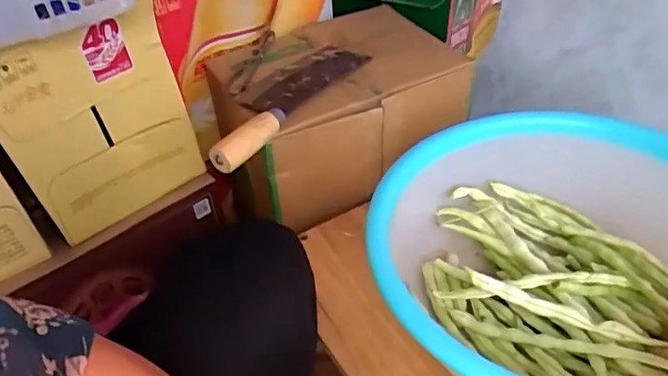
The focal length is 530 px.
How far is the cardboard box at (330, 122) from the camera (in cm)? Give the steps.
Opposite edges: (220, 136), (468, 57)
Real span ~ 35.6 cm
Span in the image = sqrt((468 - 220)**2 + (136 - 57)**2) = 260 px
Distance from the camera = focal length * real span / span in the image = 530 * 35.6 / 260 = 72.6 cm
